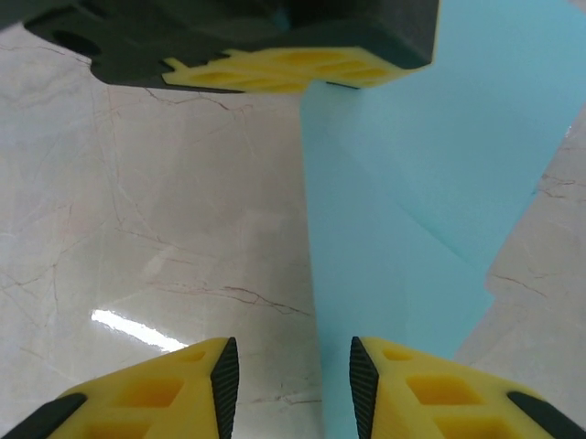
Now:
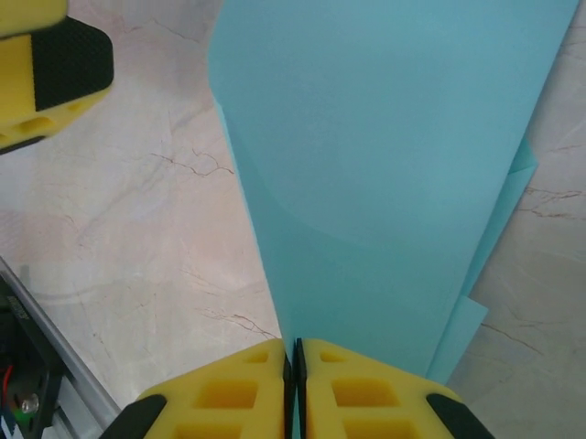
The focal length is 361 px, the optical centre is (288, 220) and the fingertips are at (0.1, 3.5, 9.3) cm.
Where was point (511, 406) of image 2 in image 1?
[524, 338]
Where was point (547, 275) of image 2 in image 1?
[552, 240]
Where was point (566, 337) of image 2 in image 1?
[561, 284]
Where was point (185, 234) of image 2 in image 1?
[129, 179]
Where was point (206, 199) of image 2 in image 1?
[175, 136]
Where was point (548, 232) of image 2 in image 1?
[554, 208]
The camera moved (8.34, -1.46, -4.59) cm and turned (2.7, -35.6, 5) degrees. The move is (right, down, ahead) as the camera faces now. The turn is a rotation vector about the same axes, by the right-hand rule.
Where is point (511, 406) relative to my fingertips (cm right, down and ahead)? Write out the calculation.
Same point in image 1: (524, 338)
Lens distortion: small
Corrected for the turn = (524, 338) rotated by (-2.7, 35.6, -5) degrees = (1285, 467)
Disparity in x = 1285 - 511 = 774 px
Pixels from centre = 1285 - 288 = 997 px
Depth = (focal length * move right - pixels from centre * move ahead) / disparity = (361 * 8.34 - 997 * (-4.59)) / 774 = (3010.74 - (-4576.23)) / 774 = 7586.97 / 774 = 9.8 cm
Right of the camera = (x - centre x) * depth / focal length = (511 - 288) * 9.8 / 361 = 6.1 cm
Down from the camera = (y - centre y) * depth / focal length = (406 - 220) * 9.8 / 361 = 5.0 cm
Offset = (right, down, depth) - fingertips = (6.1, 5.0, 9.8) - (0.1, 3.5, 9.3) = (6.0, 1.5, 0.5) cm
Would closing now pinch that exact spot? no
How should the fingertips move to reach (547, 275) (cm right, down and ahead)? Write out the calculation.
Same point in image 1: (552, 240)
Lens distortion: small
Corrected for the turn = (552, 240) rotated by (-2.7, 35.6, -5) degrees = (1394, 223)
Disparity in x = 1394 - 547 = 847 px
Pixels from centre = 1394 - 288 = 1106 px
Depth = (focal length * move right - pixels from centre * move ahead) / disparity = (361 * 8.34 - 1106 * (-4.59)) / 847 = (3010.74 - (-5076.54)) / 847 = 8087.28 / 847 = 9.5 cm
Right of the camera = (x - centre x) * depth / focal length = (547 - 288) * 9.5 / 361 = 6.8 cm
Down from the camera = (y - centre y) * depth / focal length = (275 - 220) * 9.5 / 361 = 1.4 cm
Offset = (right, down, depth) - fingertips = (6.8, 1.4, 9.5) - (0.1, 3.5, 9.3) = (6.7, -2.1, 0.2) cm
Would closing now pinch that exact spot? no
